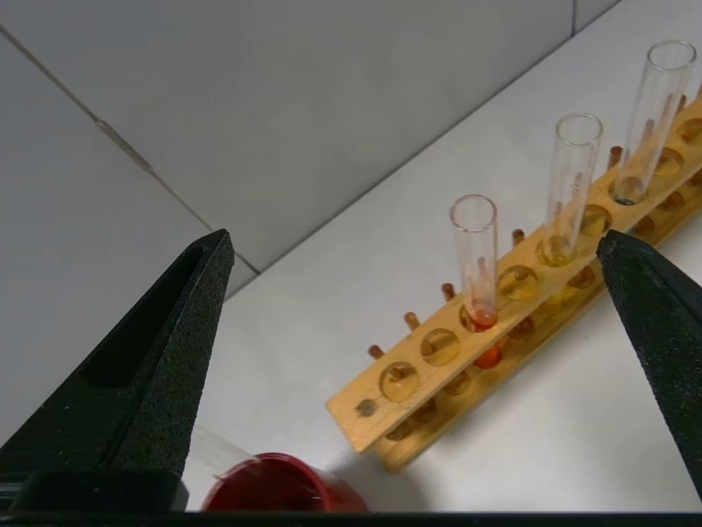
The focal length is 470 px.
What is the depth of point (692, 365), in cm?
8.4
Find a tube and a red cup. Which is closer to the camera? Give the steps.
Tube: pixel (672, 53), depth ≈ 19.7 cm
Red cup: pixel (279, 484), depth ≈ 28.8 cm
Comparison: 19.7 < 28.8
Closer: tube
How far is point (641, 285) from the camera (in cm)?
10.3
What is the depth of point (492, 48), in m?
0.430
